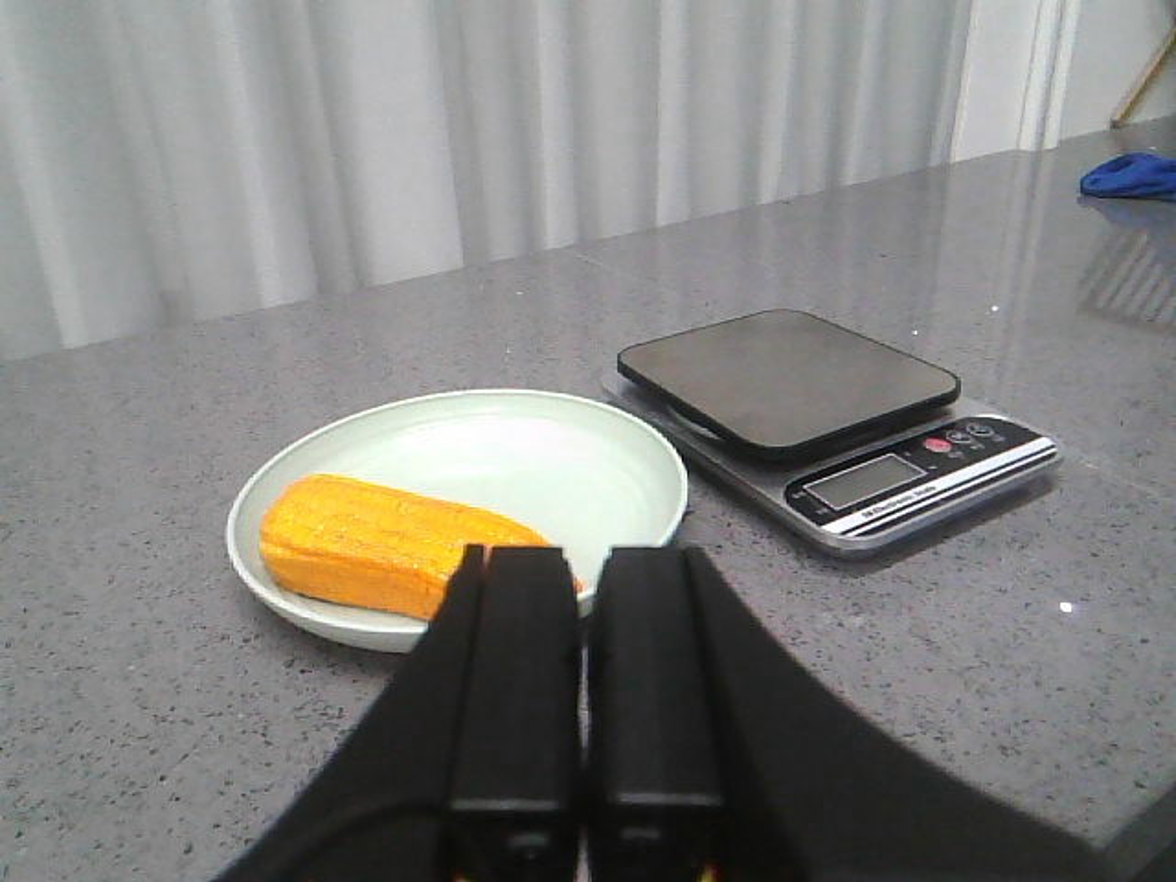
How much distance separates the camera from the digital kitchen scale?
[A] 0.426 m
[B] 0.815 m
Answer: A
